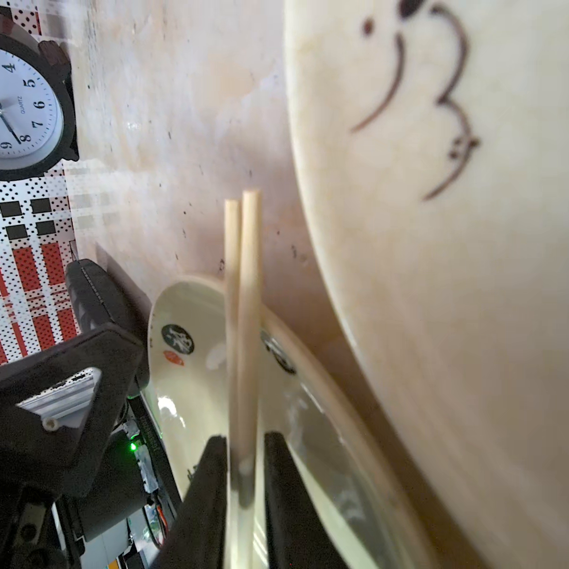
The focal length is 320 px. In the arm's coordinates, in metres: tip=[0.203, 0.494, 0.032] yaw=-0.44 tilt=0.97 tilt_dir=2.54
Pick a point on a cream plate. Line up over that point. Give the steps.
Cream plate: at (492, 125)
Spot straight below the gripper: (280, 439)
Gap right in the image ≈ 0.040 m
Gap up in the image ≈ 0.084 m
Image right, in the arm's axes = (cos(yaw), sin(yaw)) = (cos(-0.44), sin(-0.44)) = (0.905, -0.426)
Image up, in the arm's axes = (-sin(yaw), cos(yaw)) = (0.426, 0.905)
Move = gap right · image right + gap up · image up = 0.040 · (0.905, -0.426) + 0.084 · (0.426, 0.905) = (0.072, 0.059) m
Target = tip + move = (0.203, 0.494) + (0.072, 0.059) = (0.275, 0.553) m
Length of the move = √(0.072² + 0.059²) = 0.093 m
Already lined up (within 0.02 m)? 0.093 ≥ 0.02, so no
